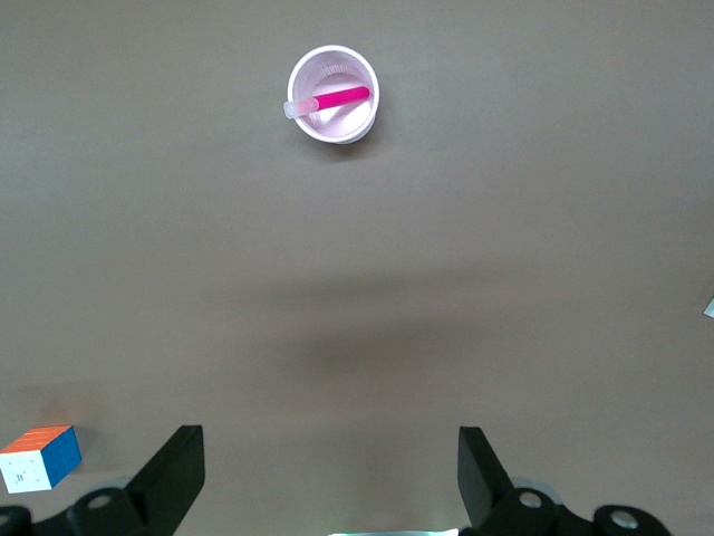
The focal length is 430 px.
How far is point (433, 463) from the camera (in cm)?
61.0
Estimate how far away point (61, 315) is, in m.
0.578
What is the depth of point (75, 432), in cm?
61.6
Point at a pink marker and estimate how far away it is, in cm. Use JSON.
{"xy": [340, 98], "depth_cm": 45.8}
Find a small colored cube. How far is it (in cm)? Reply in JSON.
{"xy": [41, 458], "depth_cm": 56.5}
